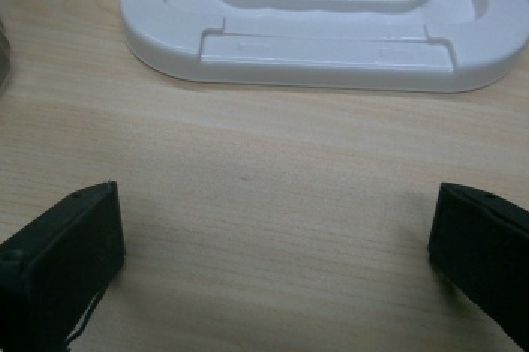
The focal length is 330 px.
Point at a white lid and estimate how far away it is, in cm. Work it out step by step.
Location: (414, 41)
Opposite edges: (128, 42), (526, 42)
Span in the image = 526 - 128 = 398 px
Actual span ~ 15.2 cm
Depth = focal length * actual span / span in the image = 330 * 15.2 / 398 = 12.6 cm
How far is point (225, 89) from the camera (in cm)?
12.7
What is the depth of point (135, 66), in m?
0.133
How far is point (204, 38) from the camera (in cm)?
12.4
